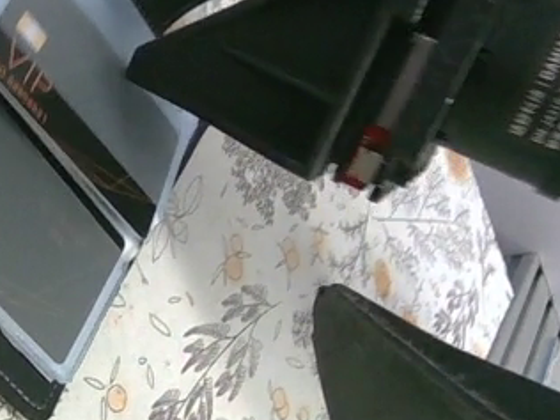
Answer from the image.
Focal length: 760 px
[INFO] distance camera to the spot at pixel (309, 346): 0.361 m.
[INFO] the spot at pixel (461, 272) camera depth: 0.543 m.
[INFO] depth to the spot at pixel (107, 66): 0.262 m.
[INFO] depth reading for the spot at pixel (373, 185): 0.233 m.
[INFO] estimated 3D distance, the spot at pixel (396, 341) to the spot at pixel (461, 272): 0.437 m.
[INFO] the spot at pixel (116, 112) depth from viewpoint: 0.260 m.
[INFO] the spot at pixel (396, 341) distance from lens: 0.117 m.
